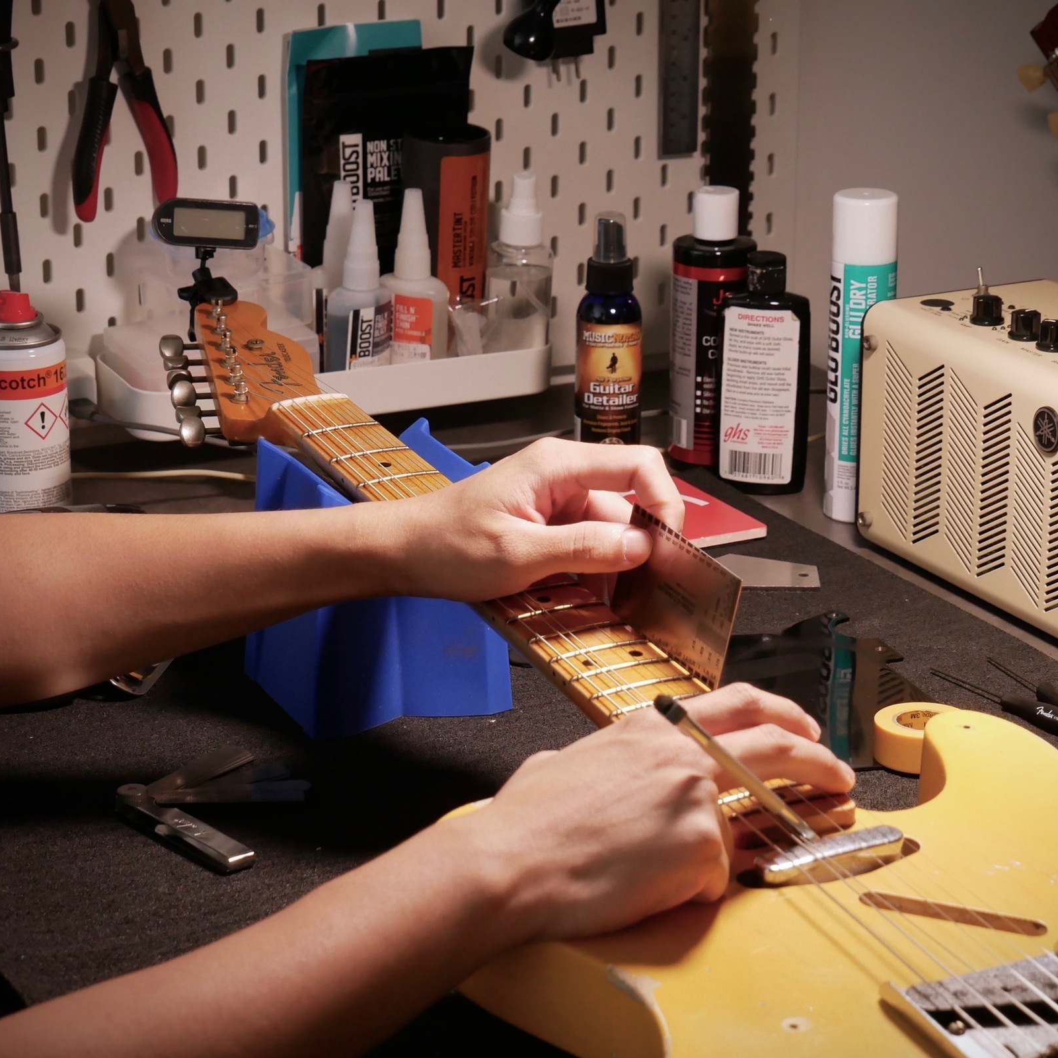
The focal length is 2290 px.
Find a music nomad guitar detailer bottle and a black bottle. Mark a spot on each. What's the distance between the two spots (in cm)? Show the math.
Music nomad guitar detailer bottle: pixel (609, 341), depth ≈ 134.2 cm
Black bottle: pixel (764, 381), depth ≈ 132.4 cm
Gap in the image plane ≈ 9.3 cm
Depth gap = 134.2 − 132.4 = 1.8 cm
Straight-line distance = √(gap in the image plane² + depth gap²) = √(9.3² + 1.8²) = 9.5 cm
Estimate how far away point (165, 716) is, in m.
1.109
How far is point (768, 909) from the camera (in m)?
0.926
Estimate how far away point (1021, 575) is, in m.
1.180
